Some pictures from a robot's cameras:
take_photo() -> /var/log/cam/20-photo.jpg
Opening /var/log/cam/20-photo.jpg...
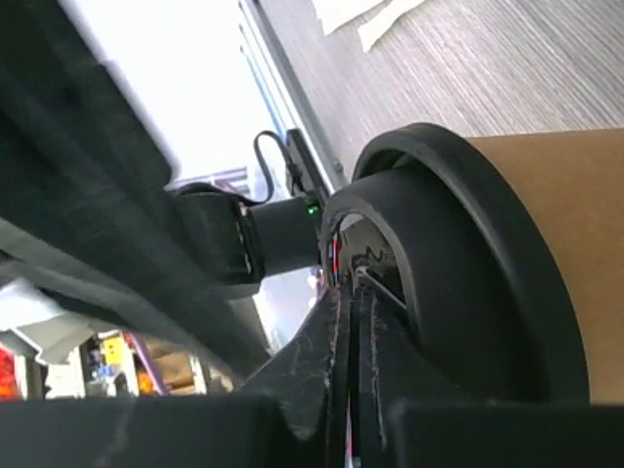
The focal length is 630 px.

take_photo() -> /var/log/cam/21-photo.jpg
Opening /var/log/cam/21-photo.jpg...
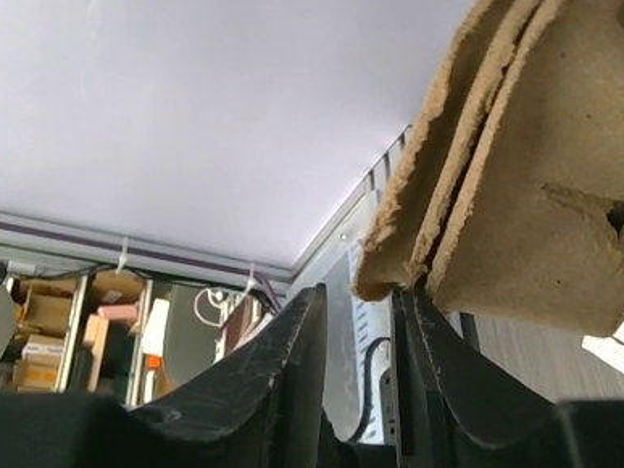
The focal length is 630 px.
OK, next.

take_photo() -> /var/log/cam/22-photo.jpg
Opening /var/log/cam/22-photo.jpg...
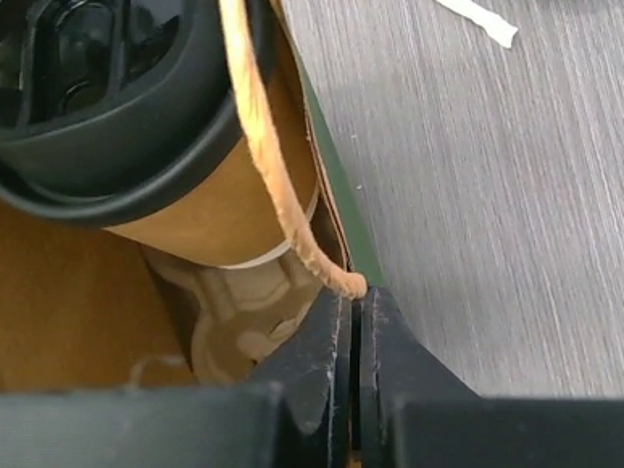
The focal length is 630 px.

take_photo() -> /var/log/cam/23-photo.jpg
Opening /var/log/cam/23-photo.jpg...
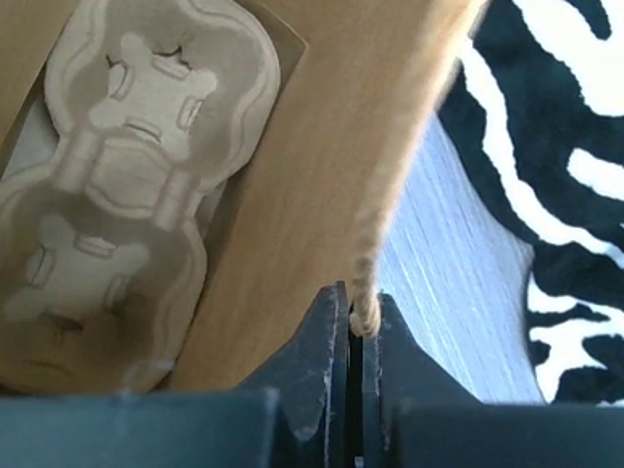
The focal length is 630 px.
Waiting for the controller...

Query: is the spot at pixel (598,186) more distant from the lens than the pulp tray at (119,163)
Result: Yes
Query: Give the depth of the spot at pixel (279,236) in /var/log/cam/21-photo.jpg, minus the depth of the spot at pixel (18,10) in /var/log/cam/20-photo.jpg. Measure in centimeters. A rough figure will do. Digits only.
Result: 59
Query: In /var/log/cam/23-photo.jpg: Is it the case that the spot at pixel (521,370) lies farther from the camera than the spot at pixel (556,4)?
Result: Yes
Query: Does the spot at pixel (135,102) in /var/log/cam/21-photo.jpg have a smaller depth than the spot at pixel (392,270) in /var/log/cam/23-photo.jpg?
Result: No
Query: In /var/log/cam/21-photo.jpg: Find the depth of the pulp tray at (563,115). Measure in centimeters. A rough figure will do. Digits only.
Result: 14
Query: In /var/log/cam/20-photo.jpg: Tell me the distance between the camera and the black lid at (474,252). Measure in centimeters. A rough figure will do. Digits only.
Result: 11
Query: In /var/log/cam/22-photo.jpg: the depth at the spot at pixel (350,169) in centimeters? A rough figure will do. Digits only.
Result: 42
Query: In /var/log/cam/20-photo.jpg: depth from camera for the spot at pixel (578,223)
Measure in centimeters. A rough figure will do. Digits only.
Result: 12
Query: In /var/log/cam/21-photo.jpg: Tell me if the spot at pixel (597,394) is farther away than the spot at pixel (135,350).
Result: No
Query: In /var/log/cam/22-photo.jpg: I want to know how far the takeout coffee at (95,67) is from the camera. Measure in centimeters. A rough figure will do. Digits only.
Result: 16
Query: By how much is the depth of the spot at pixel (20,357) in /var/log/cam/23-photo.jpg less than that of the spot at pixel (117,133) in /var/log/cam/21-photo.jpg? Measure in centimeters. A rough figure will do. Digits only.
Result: 33
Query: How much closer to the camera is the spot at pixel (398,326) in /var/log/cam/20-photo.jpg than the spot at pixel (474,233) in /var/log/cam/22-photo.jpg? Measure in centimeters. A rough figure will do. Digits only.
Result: 29
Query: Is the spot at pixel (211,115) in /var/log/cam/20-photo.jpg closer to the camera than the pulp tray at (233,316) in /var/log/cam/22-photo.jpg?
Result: No
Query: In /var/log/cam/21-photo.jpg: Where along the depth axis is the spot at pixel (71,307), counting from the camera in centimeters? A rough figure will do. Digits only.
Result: 378
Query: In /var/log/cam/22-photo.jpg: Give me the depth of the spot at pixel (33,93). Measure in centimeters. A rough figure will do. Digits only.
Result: 16
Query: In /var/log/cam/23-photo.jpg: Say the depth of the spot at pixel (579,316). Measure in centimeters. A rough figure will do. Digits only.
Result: 47
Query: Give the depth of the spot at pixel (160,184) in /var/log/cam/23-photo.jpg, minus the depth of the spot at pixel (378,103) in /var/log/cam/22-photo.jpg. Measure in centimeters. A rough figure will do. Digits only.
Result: -16
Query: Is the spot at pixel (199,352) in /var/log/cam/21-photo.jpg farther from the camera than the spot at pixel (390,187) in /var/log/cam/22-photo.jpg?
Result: Yes
